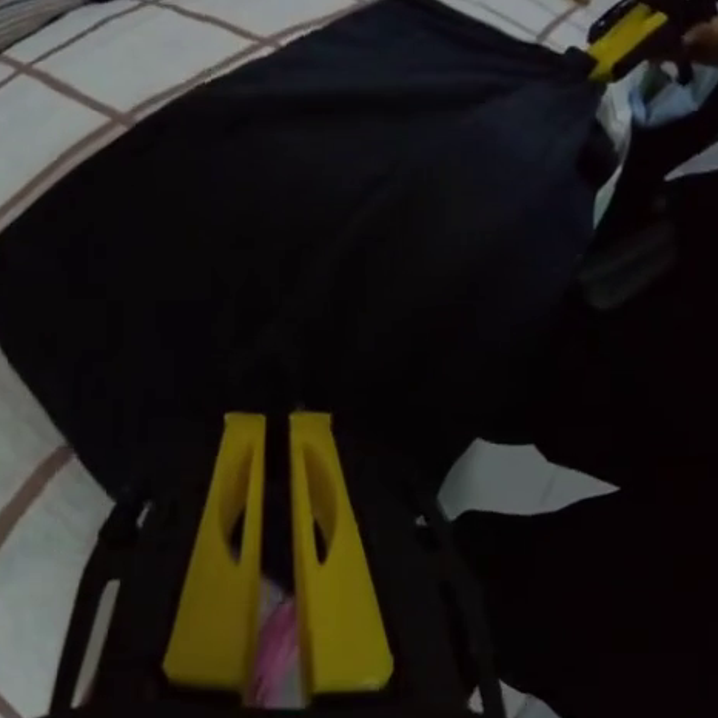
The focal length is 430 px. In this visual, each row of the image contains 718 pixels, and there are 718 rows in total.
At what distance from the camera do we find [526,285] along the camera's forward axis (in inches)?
12.92

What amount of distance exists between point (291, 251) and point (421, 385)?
11.5cm

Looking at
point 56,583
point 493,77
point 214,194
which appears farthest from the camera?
point 493,77

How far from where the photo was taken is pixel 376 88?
1.159ft

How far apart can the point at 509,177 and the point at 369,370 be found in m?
0.209

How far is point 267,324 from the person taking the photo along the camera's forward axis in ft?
0.811

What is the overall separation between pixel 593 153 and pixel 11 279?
54.6cm

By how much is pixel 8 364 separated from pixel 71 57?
13.95 inches

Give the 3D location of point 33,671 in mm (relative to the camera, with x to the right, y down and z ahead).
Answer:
(-178, 175, 154)

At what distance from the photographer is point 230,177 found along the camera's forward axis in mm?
280

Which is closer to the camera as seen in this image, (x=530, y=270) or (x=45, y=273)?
(x=45, y=273)

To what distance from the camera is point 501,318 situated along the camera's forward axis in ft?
1.014

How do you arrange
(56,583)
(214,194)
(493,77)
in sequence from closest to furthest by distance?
1. (56,583)
2. (214,194)
3. (493,77)

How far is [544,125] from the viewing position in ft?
1.248

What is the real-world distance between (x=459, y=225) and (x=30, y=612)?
0.373 m

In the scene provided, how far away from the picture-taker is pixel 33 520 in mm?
182

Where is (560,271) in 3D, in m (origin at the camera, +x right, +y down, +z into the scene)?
(0.174, -0.077, 0.358)

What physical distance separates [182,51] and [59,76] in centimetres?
12.7

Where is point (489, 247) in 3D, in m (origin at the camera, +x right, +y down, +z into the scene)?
(0.096, -0.081, 0.311)

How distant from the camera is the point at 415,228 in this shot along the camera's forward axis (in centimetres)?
29.6

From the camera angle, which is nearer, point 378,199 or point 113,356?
point 113,356

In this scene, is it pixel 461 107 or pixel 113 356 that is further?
pixel 461 107

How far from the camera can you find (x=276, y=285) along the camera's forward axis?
257 millimetres
